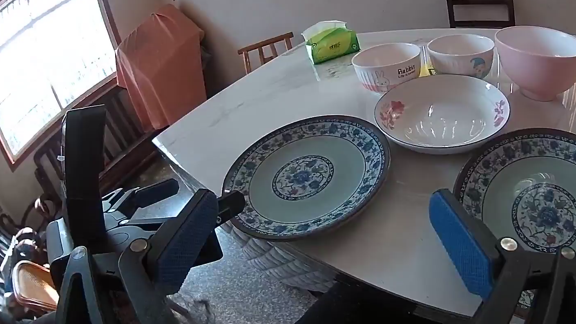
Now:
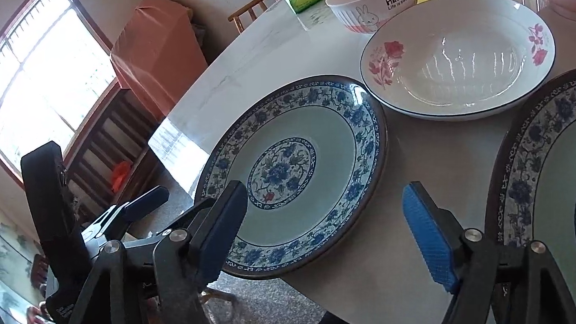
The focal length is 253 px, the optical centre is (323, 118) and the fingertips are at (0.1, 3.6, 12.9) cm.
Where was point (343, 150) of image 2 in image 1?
[355, 166]
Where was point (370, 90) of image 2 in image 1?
[381, 129]
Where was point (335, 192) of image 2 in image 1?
[349, 190]
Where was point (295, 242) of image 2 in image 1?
[317, 219]
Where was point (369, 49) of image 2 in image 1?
[380, 103]
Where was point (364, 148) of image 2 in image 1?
[372, 165]
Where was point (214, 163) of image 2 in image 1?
[242, 164]
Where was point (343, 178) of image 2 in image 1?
[355, 182]
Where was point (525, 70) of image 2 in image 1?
[486, 129]
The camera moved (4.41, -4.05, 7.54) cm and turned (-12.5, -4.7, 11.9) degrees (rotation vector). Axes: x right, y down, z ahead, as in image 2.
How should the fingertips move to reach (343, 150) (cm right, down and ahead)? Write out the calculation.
Same point in image 1: (355, 166)
Lens distortion: small
Corrected for the turn = (355, 166) rotated by (12.5, 4.7, -11.9) degrees = (379, 101)
Disparity in y = 101 - 150 = -49 px
Pixels from centre = 101 - 118 = -17 px
Depth = (focal length * move down - pixels from centre * move ahead) / disparity = (253 * (-4.05) - (-17) * 7.54) / (-49) = (-1024.65 - (-128.18)) / (-49) = -896.47 / (-49) = 18.3 cm
Right of the camera = (x - centre x) * depth / focal length = (343 - 323) * 18.3 / 253 = 1.4 cm
Down from the camera = (y - centre y) * depth / focal length = (150 - 118) * 18.3 / 253 = 2.3 cm
From the fingertips = (right, down, depth) - fingertips = (1.4, 2.3, 18.3) - (0.1, 3.6, 12.9) = (1.3, -1.3, 5.4) cm
Between the fingers? no
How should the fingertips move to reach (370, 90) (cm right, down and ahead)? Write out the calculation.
Same point in image 1: (381, 129)
Lens distortion: small
Corrected for the turn = (381, 129) rotated by (12.5, 4.7, -11.9) degrees = (400, 58)
Disparity in y = 58 - 90 = -32 px
Pixels from centre = 58 - 118 = -60 px
Depth = (focal length * move down - pixels from centre * move ahead) / disparity = (253 * (-4.05) - (-60) * 7.54) / (-32) = (-1024.65 - (-452.4)) / (-32) = -572.25 / (-32) = 17.9 cm
Right of the camera = (x - centre x) * depth / focal length = (370 - 323) * 17.9 / 253 = 3.3 cm
Down from the camera = (y - centre y) * depth / focal length = (90 - 118) * 17.9 / 253 = -2.0 cm
From the fingertips = (right, down, depth) - fingertips = (3.3, -2.0, 17.9) - (0.1, 3.6, 12.9) = (3.2, -5.6, 5.0) cm
Between the fingers? no
